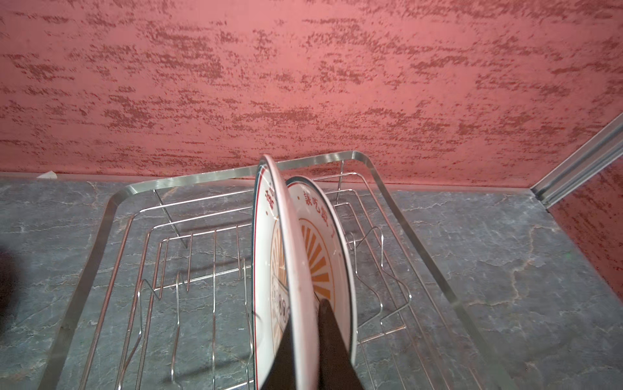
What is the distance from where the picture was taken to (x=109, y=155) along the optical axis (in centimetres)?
38.8

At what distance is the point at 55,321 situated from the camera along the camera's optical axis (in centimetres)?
25.8

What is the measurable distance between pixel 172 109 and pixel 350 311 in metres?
0.343

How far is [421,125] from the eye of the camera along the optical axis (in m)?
0.346

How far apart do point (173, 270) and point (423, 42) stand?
16.57 inches

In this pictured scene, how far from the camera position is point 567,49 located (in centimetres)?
27.1

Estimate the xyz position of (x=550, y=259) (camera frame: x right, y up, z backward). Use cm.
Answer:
(38.1, -10.2, -34.2)

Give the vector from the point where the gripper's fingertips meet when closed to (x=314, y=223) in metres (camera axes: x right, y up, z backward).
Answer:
(0.007, 0.023, -0.097)

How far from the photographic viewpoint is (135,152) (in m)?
0.382

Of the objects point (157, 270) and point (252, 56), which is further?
point (157, 270)

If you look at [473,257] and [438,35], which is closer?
[438,35]

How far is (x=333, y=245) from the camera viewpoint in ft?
0.546

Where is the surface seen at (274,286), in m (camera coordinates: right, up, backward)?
(-0.028, -0.075, -0.180)

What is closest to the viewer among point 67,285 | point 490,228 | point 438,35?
point 438,35

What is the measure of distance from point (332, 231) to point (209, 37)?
251 mm

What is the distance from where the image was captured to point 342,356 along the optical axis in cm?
6.5

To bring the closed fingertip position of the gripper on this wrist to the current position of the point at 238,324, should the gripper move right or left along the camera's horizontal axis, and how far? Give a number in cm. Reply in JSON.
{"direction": "left", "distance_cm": 8.3}

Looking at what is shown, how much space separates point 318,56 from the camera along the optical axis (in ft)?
0.882

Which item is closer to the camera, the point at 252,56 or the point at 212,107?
the point at 252,56

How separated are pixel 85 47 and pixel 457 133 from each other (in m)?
0.526

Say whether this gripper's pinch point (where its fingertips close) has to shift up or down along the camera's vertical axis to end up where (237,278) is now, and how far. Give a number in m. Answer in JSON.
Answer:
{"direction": "down", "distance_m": 0.063}

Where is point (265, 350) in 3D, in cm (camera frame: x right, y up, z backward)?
(-3.5, -12.6, -18.3)

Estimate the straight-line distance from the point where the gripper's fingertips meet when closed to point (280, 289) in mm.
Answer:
77

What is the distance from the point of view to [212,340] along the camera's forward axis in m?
0.254

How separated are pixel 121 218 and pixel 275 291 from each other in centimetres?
31.9

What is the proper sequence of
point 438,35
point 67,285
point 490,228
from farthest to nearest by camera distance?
point 490,228, point 67,285, point 438,35

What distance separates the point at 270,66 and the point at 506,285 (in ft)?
1.425
